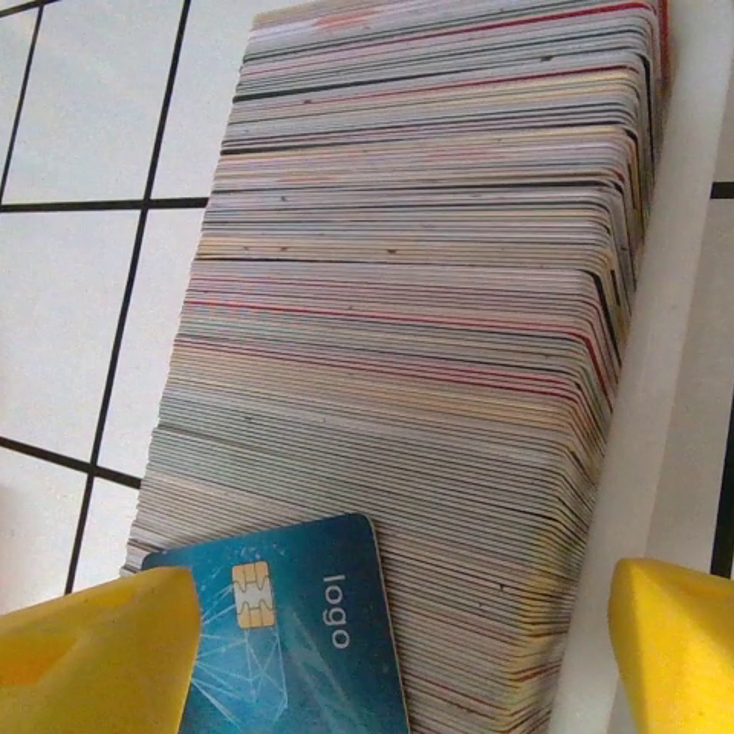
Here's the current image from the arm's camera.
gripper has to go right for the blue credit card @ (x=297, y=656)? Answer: no
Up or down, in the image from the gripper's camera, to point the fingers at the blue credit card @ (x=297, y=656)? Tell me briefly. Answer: Down, as the camera sees it.
